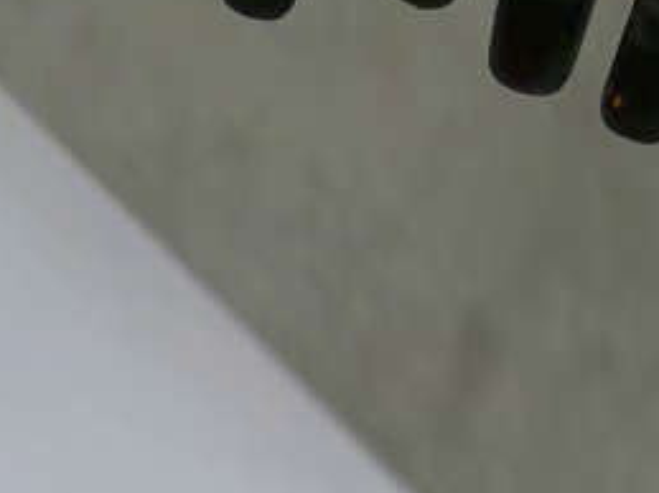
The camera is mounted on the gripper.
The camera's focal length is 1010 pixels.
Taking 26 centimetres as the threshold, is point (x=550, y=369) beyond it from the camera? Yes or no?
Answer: Yes.
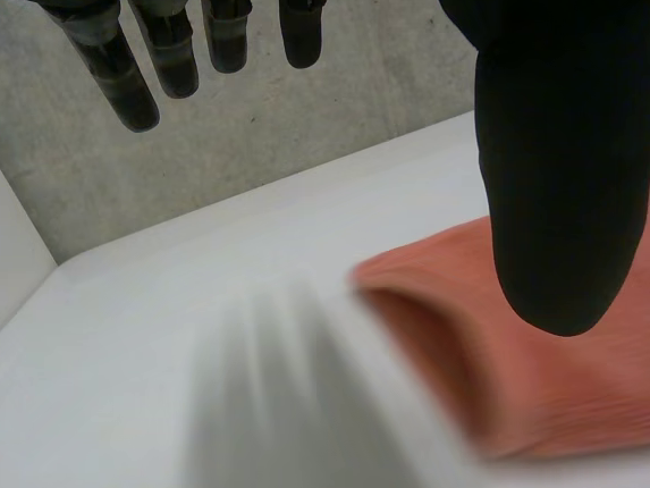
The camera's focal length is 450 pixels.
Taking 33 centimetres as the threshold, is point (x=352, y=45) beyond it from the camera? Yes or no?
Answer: Yes.
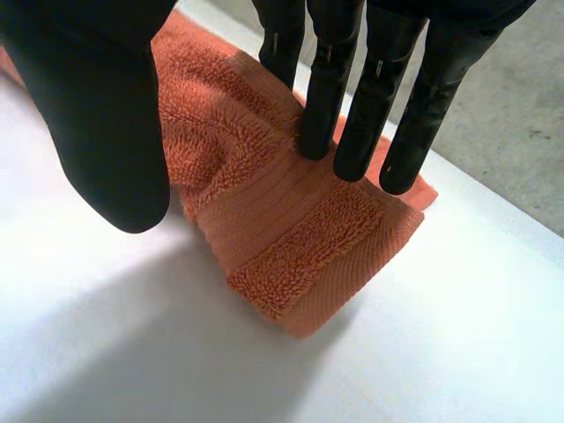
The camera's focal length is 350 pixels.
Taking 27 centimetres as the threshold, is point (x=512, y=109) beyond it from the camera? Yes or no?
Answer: Yes.
